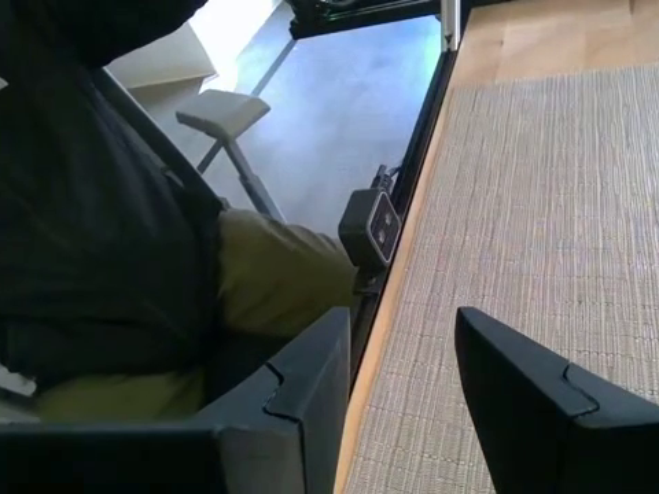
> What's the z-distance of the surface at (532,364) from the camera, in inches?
Approx. 2.8 in
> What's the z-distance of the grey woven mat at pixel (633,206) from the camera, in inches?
Approx. 12.1 in
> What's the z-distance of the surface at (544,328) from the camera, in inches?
Approx. 10.8 in
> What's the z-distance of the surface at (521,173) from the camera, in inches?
Approx. 14.5 in
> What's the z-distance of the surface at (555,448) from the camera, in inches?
Approx. 2.3 in
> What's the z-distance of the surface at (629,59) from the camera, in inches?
Approx. 16.4 in
